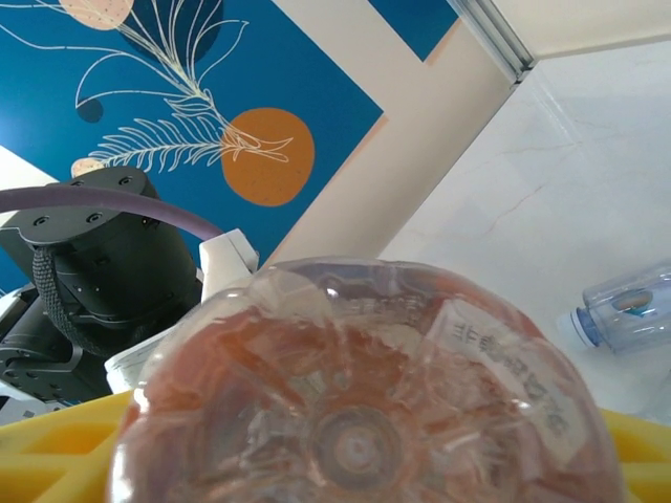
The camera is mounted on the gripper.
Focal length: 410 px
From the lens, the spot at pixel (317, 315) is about 69 mm away.
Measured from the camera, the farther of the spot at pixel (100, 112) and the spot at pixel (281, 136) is the spot at pixel (281, 136).
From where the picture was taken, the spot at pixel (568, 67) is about 603 mm away.
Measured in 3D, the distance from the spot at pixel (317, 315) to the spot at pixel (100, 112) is 645 mm.
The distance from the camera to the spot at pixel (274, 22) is 619 mm.
